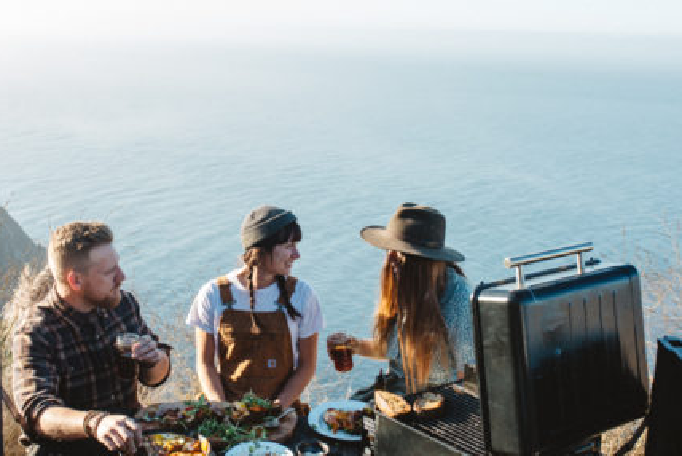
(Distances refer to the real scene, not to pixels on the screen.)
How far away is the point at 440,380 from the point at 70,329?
1.88 meters

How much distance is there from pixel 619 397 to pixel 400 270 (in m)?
1.63

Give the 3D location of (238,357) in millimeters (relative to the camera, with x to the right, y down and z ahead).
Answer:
(-574, 723, 4264)

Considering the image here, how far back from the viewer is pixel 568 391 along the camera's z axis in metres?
2.44

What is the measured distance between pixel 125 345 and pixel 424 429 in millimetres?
1240

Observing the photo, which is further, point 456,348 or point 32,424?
point 456,348

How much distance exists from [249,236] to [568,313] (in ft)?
6.90

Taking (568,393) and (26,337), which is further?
(26,337)

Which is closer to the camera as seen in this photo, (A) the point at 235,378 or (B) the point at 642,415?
(B) the point at 642,415

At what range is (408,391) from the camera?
12.9ft

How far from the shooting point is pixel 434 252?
403cm

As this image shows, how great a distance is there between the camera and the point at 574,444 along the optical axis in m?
2.48

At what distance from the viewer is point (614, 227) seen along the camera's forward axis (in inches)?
1592

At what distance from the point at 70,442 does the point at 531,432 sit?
1.79 metres

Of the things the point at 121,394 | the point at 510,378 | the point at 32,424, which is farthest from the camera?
the point at 121,394

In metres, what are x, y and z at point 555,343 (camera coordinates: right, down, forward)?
(0.65, 0.35, 2.39)

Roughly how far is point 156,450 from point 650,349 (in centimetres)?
1183

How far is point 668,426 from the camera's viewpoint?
107 inches

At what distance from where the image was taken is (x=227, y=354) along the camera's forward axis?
4.28m

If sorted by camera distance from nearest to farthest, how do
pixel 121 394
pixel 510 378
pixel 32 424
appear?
pixel 510 378 < pixel 32 424 < pixel 121 394

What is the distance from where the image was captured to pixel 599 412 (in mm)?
2553

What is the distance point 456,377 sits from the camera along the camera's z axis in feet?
13.1

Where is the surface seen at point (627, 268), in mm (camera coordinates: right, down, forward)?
(932, 131, 2561)
